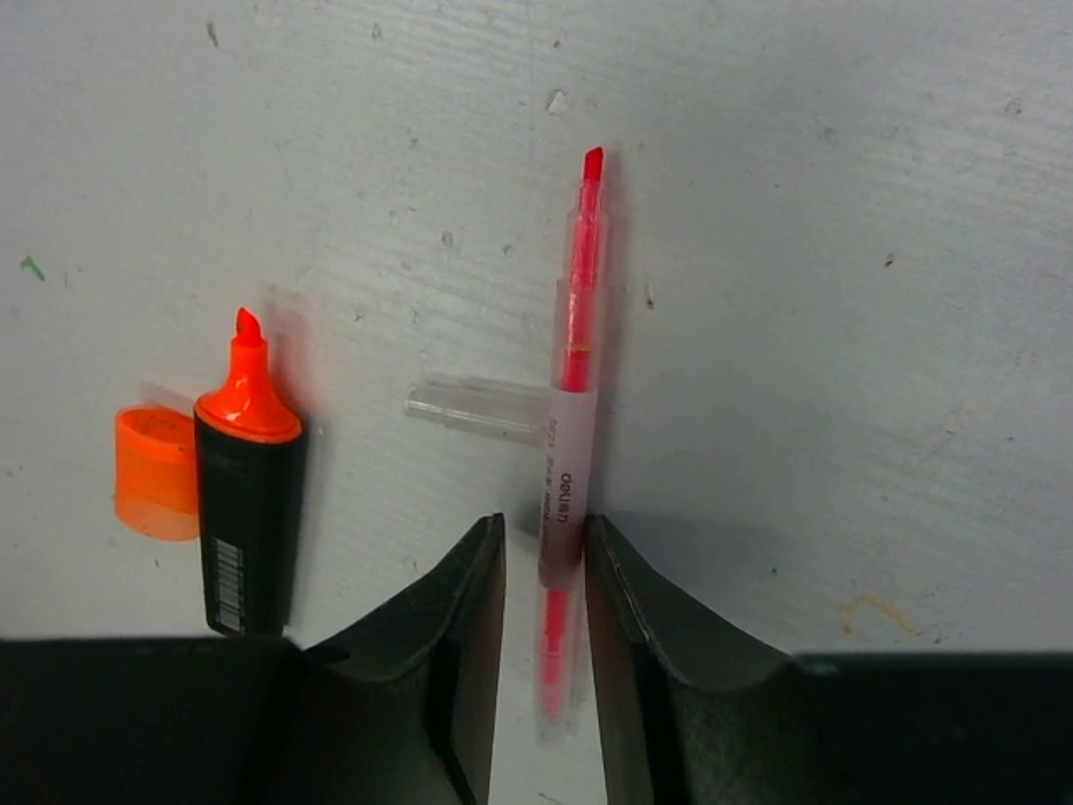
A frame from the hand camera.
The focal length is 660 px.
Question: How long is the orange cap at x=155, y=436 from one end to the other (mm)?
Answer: 35 millimeters

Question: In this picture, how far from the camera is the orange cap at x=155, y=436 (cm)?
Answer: 16.7 centimeters

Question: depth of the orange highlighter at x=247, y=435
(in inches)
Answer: 6.0 inches

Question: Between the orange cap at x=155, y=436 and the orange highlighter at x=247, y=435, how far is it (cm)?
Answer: 3.4 centimeters

